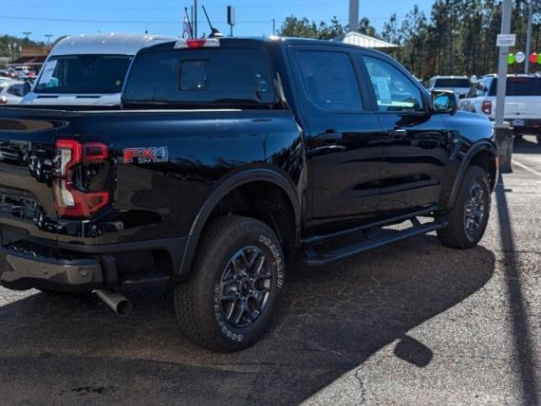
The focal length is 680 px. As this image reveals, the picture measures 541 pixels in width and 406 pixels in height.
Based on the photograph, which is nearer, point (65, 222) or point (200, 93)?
point (65, 222)

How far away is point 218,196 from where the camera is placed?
3.83 metres

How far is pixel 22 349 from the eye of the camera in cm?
414

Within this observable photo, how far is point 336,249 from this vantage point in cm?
528

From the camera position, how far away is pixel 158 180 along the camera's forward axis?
349 cm

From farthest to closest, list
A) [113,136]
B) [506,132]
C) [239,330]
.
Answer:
1. [506,132]
2. [239,330]
3. [113,136]

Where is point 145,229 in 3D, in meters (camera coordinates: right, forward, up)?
(-0.65, 3.49, -0.14)

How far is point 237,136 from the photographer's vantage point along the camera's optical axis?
13.1ft

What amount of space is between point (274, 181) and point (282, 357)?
108 cm

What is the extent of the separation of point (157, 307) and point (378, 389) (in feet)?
6.16

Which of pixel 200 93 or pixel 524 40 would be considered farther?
pixel 524 40

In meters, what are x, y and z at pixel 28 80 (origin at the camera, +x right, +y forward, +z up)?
(-8.13, 22.10, 4.14)

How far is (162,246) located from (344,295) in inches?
83.7

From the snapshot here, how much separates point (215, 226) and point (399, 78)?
265 cm

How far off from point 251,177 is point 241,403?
4.28ft

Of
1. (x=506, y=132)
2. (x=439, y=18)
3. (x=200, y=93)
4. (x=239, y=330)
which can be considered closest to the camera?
(x=239, y=330)

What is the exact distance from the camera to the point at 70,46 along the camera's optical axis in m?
10.9

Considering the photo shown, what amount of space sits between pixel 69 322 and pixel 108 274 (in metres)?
1.47

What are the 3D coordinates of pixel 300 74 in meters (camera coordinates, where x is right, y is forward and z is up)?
(0.20, 4.77, 0.90)

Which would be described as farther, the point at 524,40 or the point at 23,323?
the point at 524,40

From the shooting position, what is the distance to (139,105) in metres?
5.17

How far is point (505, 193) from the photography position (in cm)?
1015

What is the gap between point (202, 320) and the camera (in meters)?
3.86
